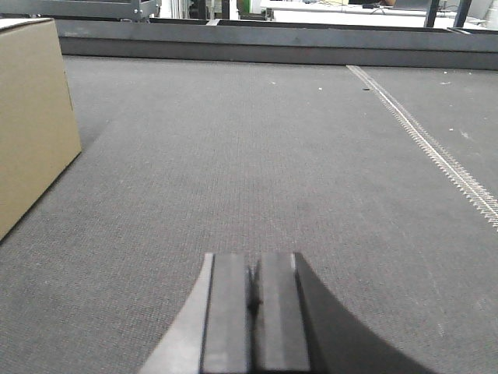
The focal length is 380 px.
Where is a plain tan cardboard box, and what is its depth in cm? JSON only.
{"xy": [39, 130], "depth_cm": 39.6}
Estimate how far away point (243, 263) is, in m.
0.103
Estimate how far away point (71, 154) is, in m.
0.422
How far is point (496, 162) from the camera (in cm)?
45.7
